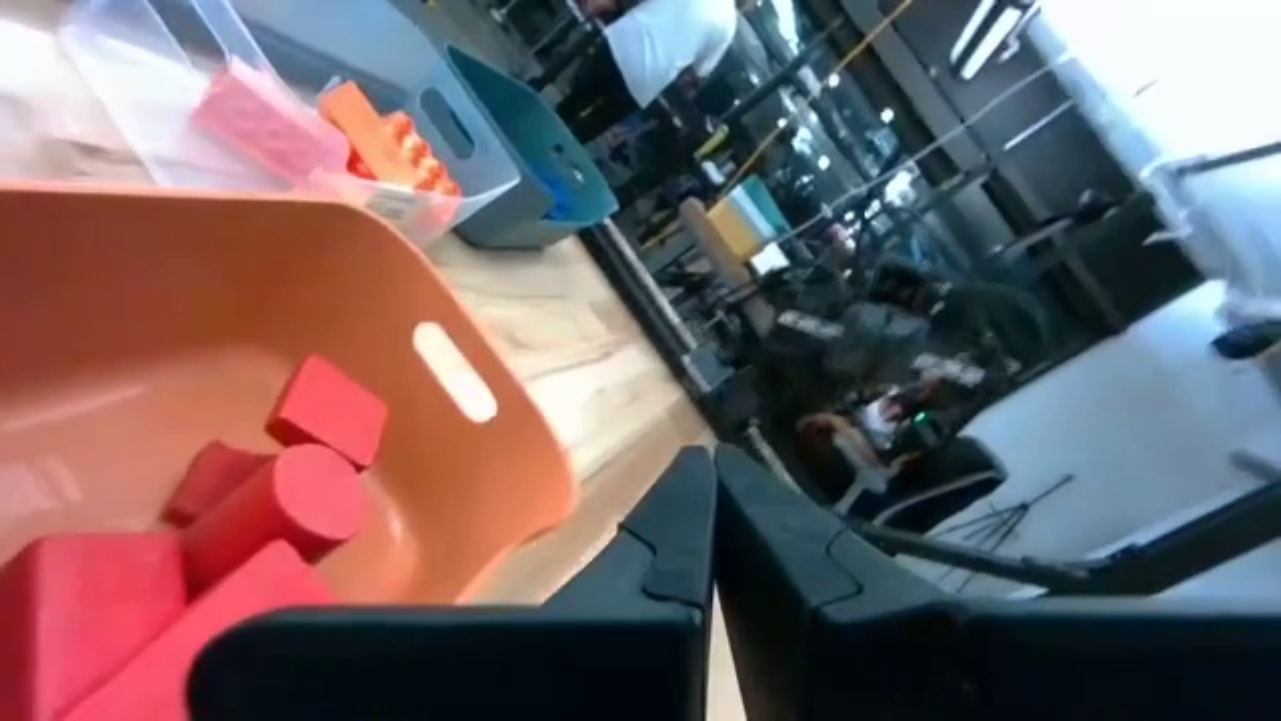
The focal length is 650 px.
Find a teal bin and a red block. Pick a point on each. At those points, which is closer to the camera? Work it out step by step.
Teal bin: at (505, 229), depth ≈ 50.3 cm
Red block: at (331, 413), depth ≈ 20.1 cm
Depths: 20.1 < 50.3
Closer to the camera: red block
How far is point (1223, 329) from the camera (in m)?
3.37
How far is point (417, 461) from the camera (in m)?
0.28
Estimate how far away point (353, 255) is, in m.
0.25
